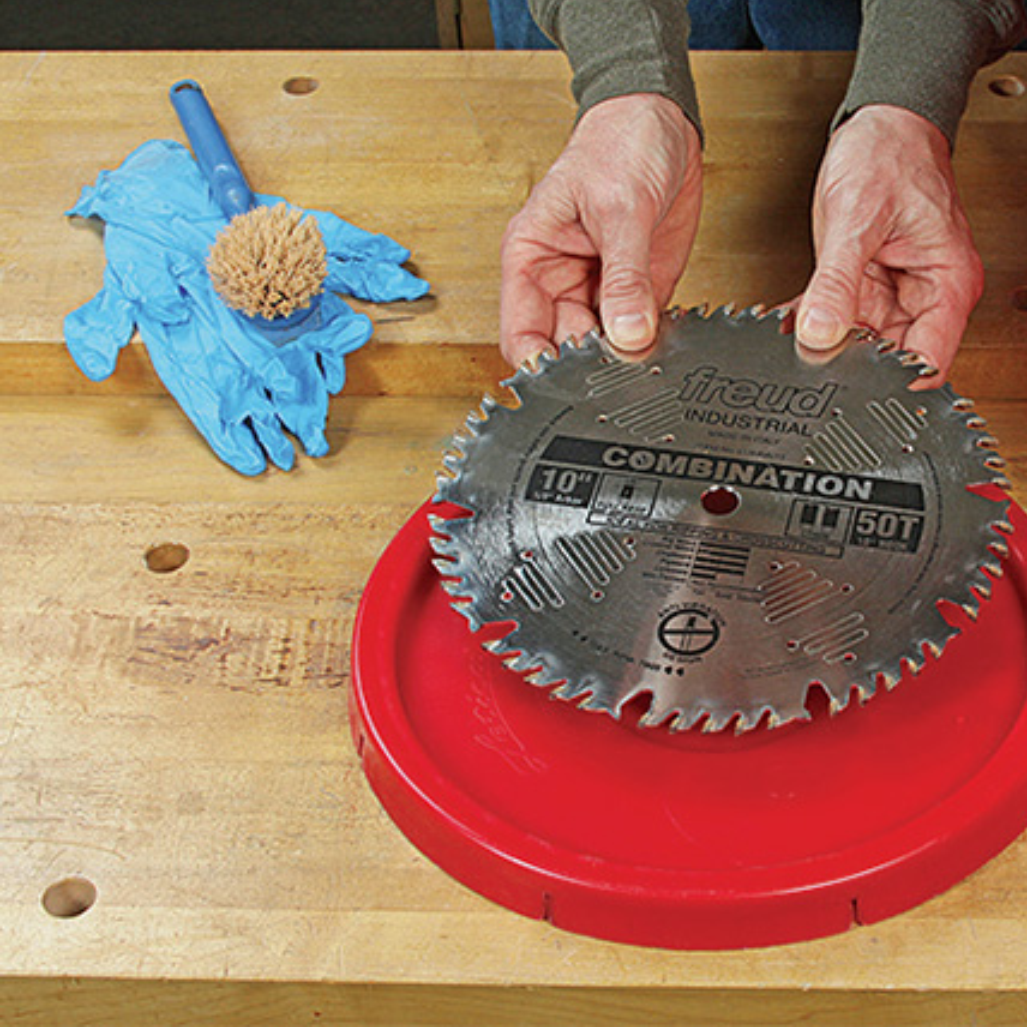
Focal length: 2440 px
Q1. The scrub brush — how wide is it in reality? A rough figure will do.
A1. Roughly 5 cm

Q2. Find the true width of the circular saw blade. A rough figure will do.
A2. Roughly 26 cm

